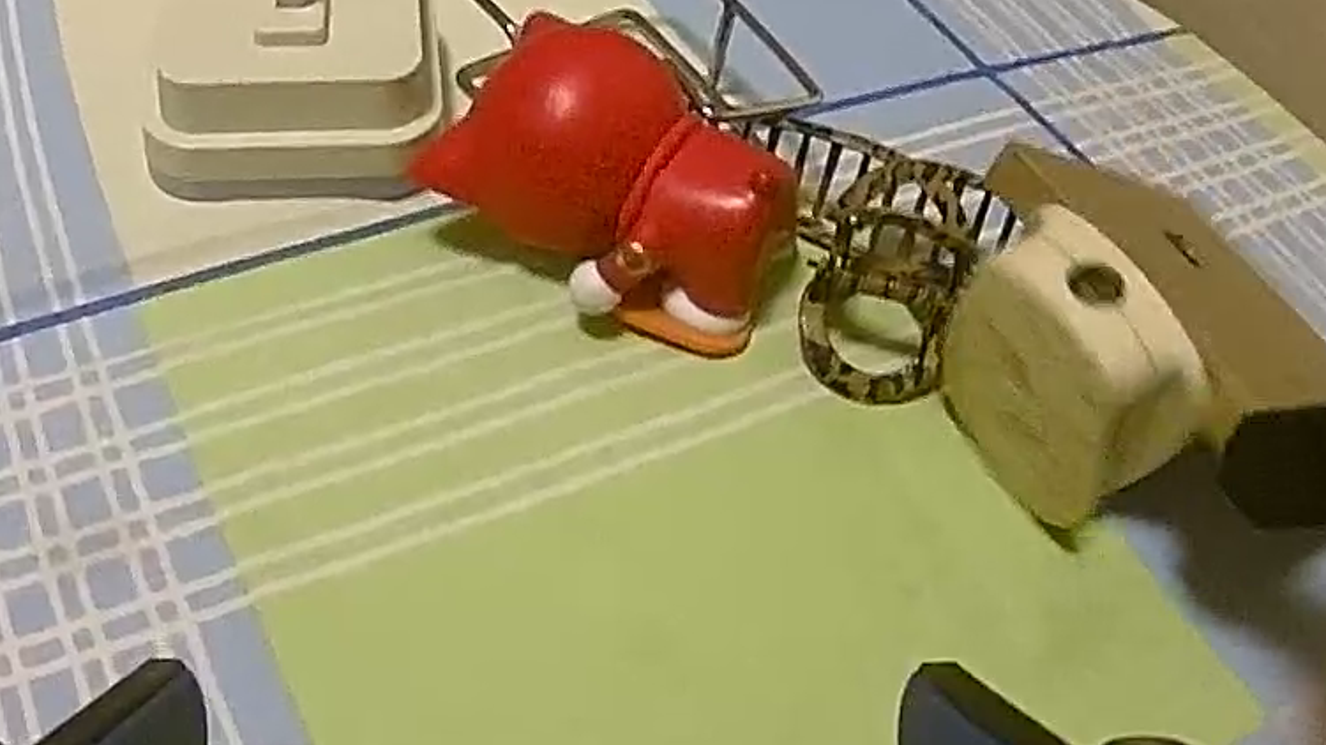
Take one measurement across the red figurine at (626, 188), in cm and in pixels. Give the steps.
Actual size ≈ 6.5 cm
Edges: (486, 78), (758, 292)
Size in the image = √((758 - 486)² + (292 - 78)²) = 346 px
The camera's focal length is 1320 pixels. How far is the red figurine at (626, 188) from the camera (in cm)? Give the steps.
Distance = focal length × actual size / size in the image = 1320 × 6.5 / 346 = 24.8 cm
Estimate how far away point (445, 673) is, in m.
0.20
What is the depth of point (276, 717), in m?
0.19
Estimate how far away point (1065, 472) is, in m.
0.22
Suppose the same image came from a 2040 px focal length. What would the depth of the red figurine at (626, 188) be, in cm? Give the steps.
Distance = focal length × actual size / size in the image = 2040 × 6.5 / 346 = 38.3 cm
